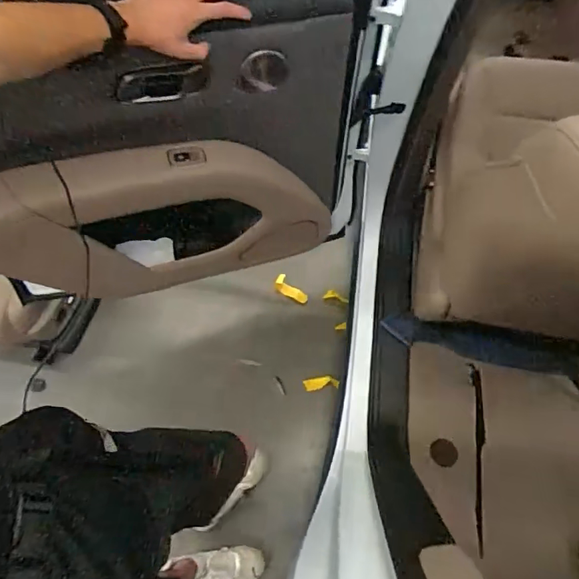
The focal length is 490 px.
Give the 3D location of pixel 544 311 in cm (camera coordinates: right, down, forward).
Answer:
(56.9, 4.8, 108.8)

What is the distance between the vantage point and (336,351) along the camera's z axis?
157.0 centimetres

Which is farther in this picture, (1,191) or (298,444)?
(298,444)

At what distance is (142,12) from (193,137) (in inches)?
10.46

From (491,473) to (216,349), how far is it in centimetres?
91.8

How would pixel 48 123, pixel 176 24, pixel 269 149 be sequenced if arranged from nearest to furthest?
pixel 176 24 → pixel 48 123 → pixel 269 149

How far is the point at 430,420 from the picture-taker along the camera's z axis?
114.8 cm

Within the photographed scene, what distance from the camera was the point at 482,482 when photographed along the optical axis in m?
1.05

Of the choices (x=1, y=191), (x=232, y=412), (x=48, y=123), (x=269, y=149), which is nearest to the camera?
(x=48, y=123)

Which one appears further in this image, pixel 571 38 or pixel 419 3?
pixel 571 38

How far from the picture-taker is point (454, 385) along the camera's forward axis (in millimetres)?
1180

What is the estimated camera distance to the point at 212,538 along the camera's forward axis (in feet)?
4.38

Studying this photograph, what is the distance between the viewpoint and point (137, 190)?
0.89 metres

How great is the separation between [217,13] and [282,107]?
23.6cm

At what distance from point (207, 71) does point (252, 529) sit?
1.16 metres

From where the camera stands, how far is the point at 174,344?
165.6cm

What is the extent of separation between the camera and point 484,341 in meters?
1.16

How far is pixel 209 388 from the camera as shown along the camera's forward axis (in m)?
1.59

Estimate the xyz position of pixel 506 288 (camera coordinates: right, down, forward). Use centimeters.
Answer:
(49.4, -0.2, 110.9)

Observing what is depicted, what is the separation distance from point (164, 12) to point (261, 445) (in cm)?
120.3

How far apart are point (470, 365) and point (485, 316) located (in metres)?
0.12

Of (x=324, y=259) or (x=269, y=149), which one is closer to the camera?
(x=269, y=149)

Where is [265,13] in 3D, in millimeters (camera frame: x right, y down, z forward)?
(-33, -388, 686)
